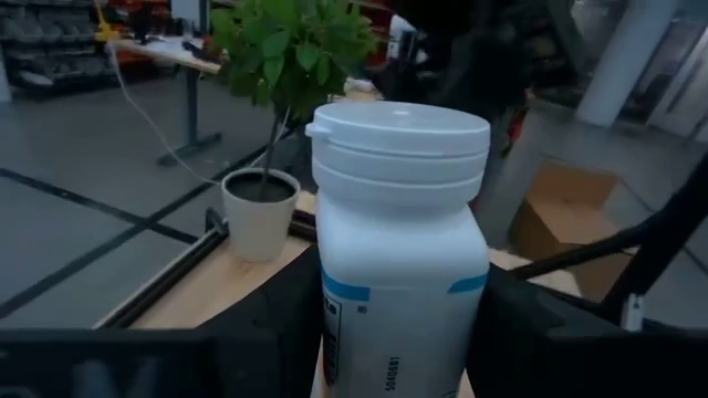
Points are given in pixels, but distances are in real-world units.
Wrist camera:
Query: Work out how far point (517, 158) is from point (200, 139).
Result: 331 cm
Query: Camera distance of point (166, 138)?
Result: 304 cm
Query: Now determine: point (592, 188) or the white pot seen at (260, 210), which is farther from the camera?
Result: Point (592, 188)
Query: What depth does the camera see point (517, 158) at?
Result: 405 cm
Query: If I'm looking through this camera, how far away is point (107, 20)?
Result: 236 cm
